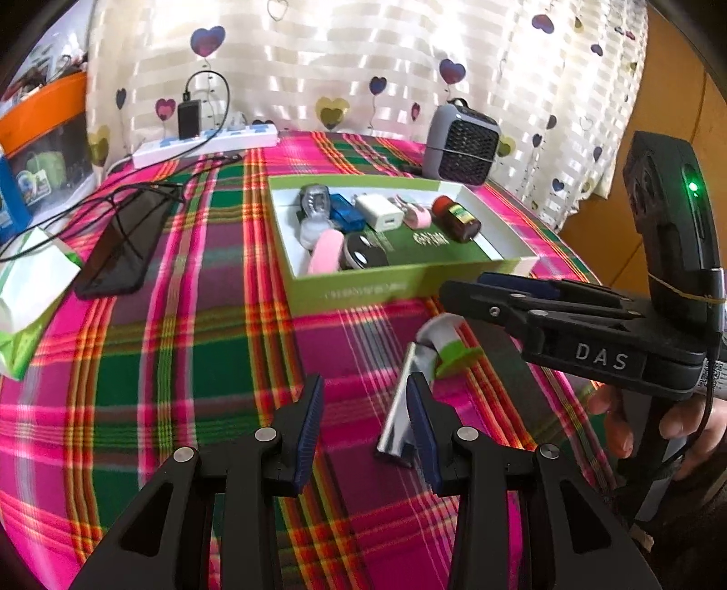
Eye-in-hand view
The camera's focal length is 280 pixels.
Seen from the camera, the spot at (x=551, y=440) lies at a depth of 14.9cm.
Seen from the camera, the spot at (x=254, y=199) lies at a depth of 26.3cm.
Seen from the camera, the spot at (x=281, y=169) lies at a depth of 32.6cm.
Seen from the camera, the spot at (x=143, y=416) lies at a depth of 11.3cm.
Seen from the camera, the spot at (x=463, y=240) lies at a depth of 27.7cm.
